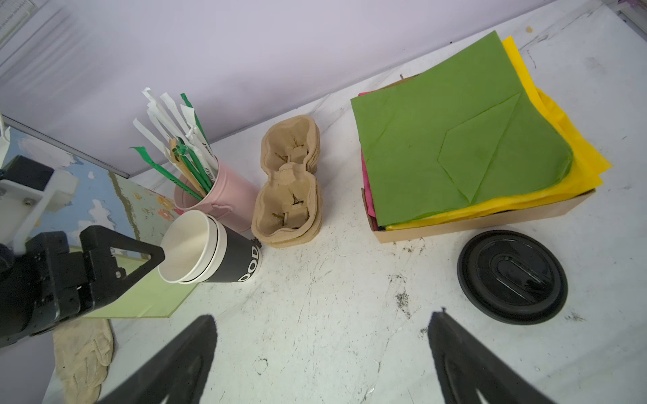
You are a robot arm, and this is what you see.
<question>If the image were flipped so that up becomes down, which side of the nested small black paper cups near 237,262 would the round black plastic lid near 511,276 be on, left or right?
A: left
B: right</question>
<answer>B</answer>
<question>In a mirror-image copy of this picture, where would the nested small black paper cups near 237,262 be relative to the round black plastic lid near 511,276: right or left?
A: right
B: left</question>
<answer>A</answer>
